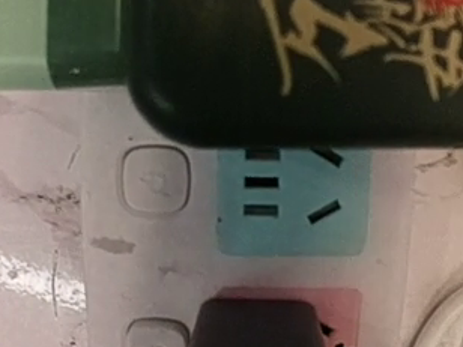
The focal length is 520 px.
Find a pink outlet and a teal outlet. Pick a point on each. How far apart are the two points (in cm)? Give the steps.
Pink outlet: pixel (337, 305), depth ≈ 11.6 cm
Teal outlet: pixel (287, 202), depth ≈ 11.3 cm
Offset in the image plane ≈ 2.8 cm
Depth offset = 11.6 - 11.3 = 0.3 cm
Total distance = sqrt(offset in the image plane^2 + depth offset^2) = sqrt(2.8^2 + 0.3^2) = 2.8 cm
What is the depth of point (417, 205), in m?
0.145
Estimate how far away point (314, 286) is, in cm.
11.5
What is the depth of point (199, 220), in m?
0.114
